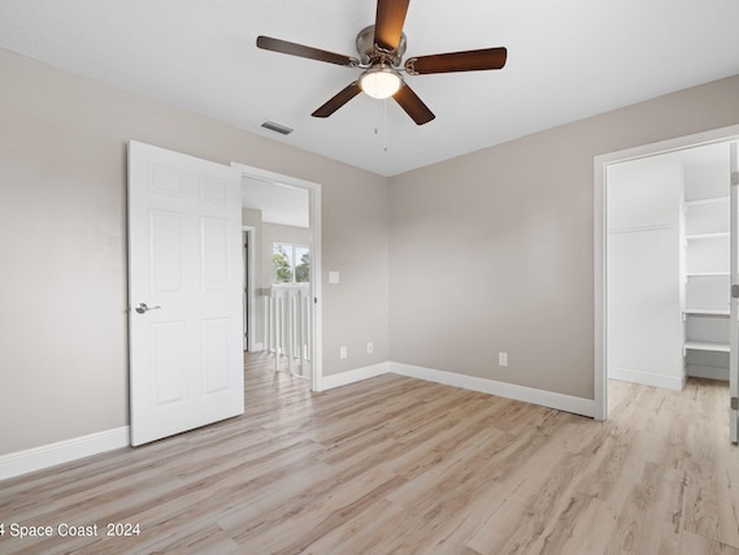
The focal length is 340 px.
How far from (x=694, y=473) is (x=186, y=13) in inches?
152

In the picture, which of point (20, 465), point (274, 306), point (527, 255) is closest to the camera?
point (20, 465)

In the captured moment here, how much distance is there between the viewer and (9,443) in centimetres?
206

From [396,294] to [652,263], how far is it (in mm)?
2873

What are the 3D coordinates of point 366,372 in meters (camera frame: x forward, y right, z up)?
(4.20, -0.03, -1.16)

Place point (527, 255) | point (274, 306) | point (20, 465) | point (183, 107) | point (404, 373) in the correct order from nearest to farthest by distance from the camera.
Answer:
point (20, 465)
point (183, 107)
point (527, 255)
point (404, 373)
point (274, 306)

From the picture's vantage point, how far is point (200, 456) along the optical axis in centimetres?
231

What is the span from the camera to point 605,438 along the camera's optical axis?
2.50 m

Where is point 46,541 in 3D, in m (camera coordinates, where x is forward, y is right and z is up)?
(1.56, -1.45, -1.18)

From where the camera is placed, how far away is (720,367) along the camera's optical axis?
154 inches

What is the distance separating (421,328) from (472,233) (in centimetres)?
128

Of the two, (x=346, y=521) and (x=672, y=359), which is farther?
(x=672, y=359)

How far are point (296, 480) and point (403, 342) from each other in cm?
251

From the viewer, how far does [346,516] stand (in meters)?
1.69

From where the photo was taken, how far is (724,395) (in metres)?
3.38

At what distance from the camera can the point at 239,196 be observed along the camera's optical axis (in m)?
3.06

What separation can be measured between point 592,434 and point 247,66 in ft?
11.7

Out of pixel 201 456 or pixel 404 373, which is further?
pixel 404 373

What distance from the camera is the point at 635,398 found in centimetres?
334

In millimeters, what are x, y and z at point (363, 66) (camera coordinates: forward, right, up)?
(1908, -35, 1166)

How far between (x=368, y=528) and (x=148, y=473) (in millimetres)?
1430

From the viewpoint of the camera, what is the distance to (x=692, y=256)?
4361 millimetres

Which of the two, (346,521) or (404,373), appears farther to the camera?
(404,373)
